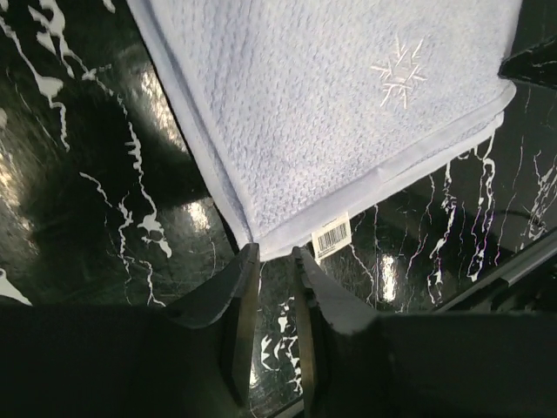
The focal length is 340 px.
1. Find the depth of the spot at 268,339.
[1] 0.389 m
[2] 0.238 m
[2] 0.238 m
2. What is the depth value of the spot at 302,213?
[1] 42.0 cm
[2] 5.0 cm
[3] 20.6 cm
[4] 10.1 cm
[3] 20.6 cm
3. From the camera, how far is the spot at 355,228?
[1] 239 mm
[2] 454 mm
[1] 239 mm
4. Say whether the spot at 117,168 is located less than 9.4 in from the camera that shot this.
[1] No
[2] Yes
[2] Yes
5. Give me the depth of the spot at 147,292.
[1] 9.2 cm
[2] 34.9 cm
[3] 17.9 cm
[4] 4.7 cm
[3] 17.9 cm
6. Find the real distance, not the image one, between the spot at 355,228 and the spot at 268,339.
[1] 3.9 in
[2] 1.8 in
[1] 3.9 in
